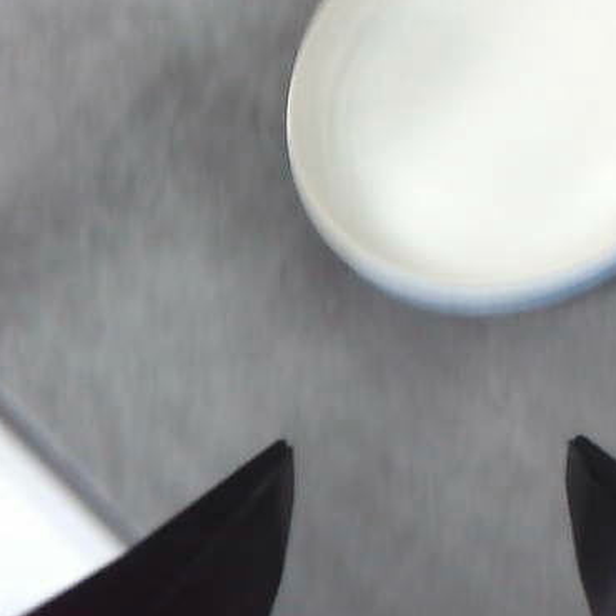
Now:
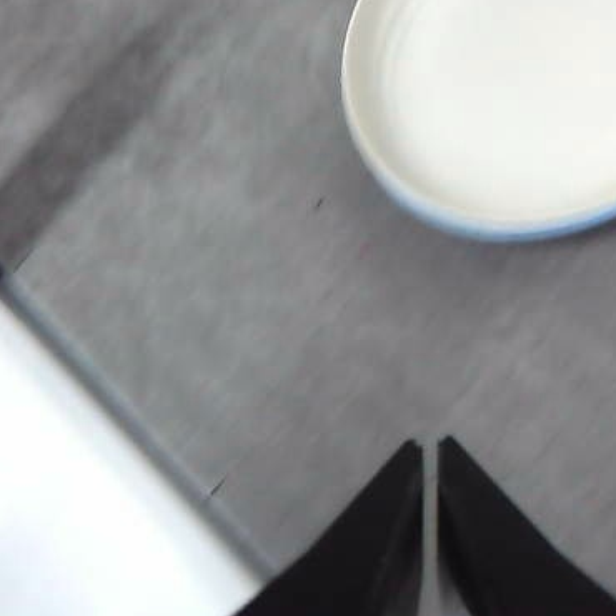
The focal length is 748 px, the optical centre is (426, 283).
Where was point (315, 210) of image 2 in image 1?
[282, 282]
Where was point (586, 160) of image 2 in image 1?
[569, 211]
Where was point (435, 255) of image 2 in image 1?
[413, 327]
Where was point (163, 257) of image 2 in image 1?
[128, 343]
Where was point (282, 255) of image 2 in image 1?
[250, 335]
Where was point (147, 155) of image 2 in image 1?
[104, 229]
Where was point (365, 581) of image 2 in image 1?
on the gripper
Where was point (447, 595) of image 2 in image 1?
on the gripper
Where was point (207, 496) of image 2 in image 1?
hidden
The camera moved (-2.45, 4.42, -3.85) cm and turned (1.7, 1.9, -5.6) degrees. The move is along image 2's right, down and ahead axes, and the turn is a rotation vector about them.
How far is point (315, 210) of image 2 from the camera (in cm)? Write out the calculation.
In image 1: (282, 282)
Lens distortion: small
Corrected for the turn = (282, 282) rotated by (-1.7, -1.9, 5.6) degrees = (256, 289)
Disparity in y = 289 - 210 = 79 px
Pixels from centre = 289 - 283 = 6 px
Depth = (focal length × move down - pixels from centre × move ahead) / disparity = (748 × 4.42 - 6 × (-3.85)) / 79 = (3306.16 - (-23.1)) / 79 = 3329.26 / 79 = 42.1 cm
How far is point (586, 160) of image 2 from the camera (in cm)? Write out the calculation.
In image 1: (569, 211)
Lens distortion: small
Corrected for the turn = (569, 211) rotated by (-1.7, -1.9, 5.6) degrees = (548, 247)
Disparity in y = 247 - 160 = 87 px
Pixels from centre = 247 - 283 = -36 px
Depth = (focal length × move down - pixels from centre × move ahead) / disparity = (748 × 4.42 - (-36) × (-3.85)) / 87 = (3306.16 - 138.6) / 87 = 3167.56 / 87 = 36.4 cm
